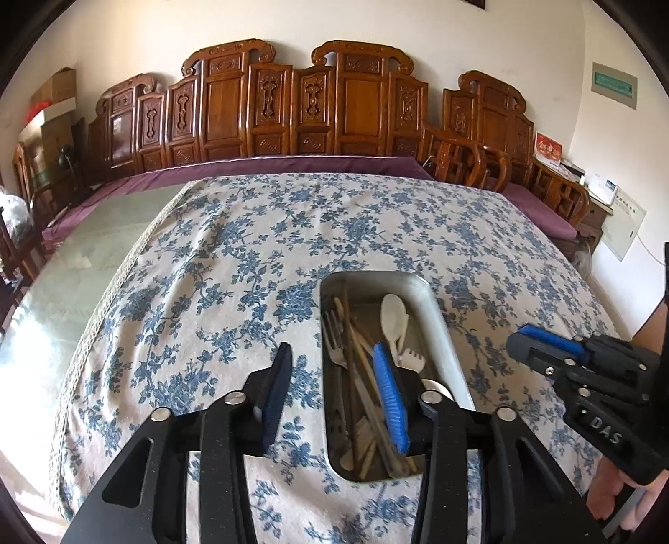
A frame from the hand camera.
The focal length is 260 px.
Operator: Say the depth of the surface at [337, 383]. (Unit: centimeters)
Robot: Approximately 23.7 cm.
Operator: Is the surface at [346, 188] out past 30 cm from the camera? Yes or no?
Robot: yes
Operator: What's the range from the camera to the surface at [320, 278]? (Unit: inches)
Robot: The surface at [320, 278] sits about 13.8 in away.
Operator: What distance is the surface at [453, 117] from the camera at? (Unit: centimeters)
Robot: Somewhere near 109.3 cm.
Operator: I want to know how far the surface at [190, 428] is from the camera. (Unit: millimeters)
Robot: Close to 65 mm.
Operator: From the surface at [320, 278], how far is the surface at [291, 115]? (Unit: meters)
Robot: Around 1.112 m.
